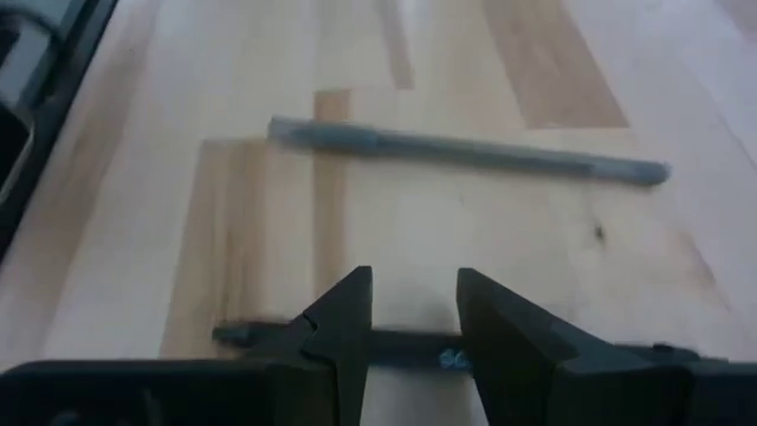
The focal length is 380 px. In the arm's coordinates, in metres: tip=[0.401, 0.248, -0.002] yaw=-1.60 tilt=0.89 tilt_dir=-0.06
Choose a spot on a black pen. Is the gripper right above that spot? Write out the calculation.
Black pen: at (402, 348)
Where the gripper would land: (411, 295)
Error right in the picture ≈ -0.004 m
Error up in the picture ≈ -0.017 m
Picture right, in the arm's axes = (cos(yaw), sin(yaw)) = (cos(-1.60), sin(-1.60)) = (-0.029, -1.000)
Picture up, in the arm's axes = (-sin(yaw), cos(yaw)) = (1.000, -0.029)
Move = error right · picture right + error up · picture up = -0.004 · (-0.029, -1.000) + (-0.017) · (1.000, -0.029) = (-0.017, 0.004) m
New position = tip + move = (0.401, 0.248) + (-0.017, 0.004) = (0.384, 0.252) m
Length of the move = √((-0.017)² + 0.004²) = 0.017 m
Lined up (within 0.02 m)? 0.017 < 0.02, so yes
